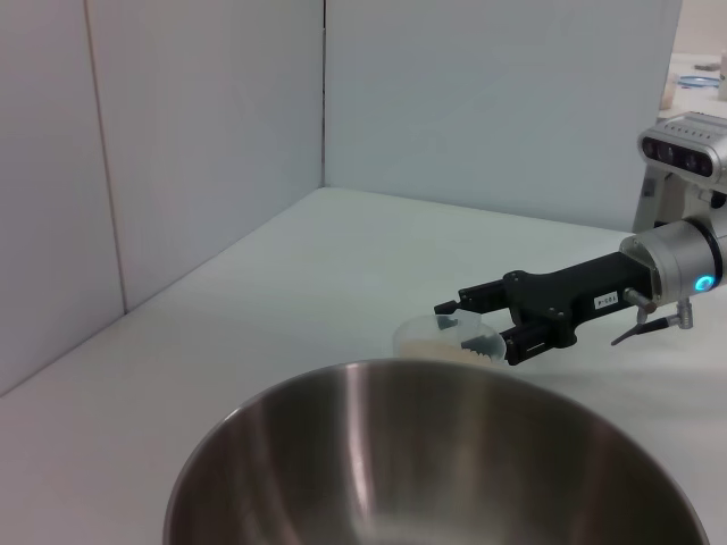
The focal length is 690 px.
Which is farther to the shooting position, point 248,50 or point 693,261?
point 248,50

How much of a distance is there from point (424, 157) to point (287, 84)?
0.194 m

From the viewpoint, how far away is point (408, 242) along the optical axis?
76.5cm

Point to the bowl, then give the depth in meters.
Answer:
(442,466), 0.386 meters

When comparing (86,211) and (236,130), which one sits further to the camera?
(236,130)

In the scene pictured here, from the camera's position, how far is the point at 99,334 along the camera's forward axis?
574mm

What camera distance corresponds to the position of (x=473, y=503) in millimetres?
380

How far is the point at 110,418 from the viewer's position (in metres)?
0.478

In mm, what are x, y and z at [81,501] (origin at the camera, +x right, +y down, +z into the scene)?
(-161, 133, 409)

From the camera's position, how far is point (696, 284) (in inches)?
18.29

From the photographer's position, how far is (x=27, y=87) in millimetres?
457

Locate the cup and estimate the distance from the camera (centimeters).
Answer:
(449, 338), 46.5 centimeters

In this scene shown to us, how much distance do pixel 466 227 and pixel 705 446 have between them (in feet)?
1.295

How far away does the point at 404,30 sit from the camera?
81.3 centimetres

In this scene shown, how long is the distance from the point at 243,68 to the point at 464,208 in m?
0.326

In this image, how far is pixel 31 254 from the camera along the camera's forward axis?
49.1cm

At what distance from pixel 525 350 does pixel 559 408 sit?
118mm

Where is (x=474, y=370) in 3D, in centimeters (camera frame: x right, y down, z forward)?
(6.5, 5.3, 38.2)

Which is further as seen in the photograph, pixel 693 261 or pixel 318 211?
pixel 318 211
